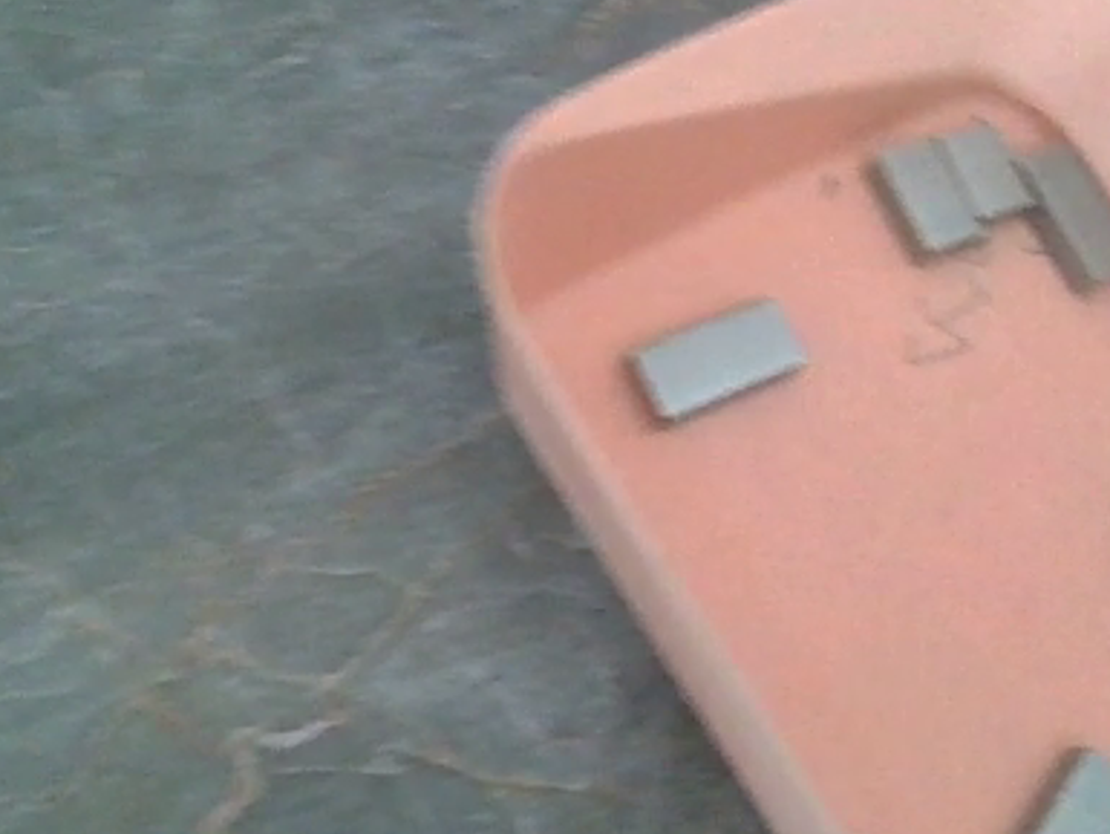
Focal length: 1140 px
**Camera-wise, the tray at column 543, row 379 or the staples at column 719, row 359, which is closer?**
tray

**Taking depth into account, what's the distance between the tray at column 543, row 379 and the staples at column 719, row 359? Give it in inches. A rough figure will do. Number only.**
2

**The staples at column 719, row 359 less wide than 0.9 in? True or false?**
true

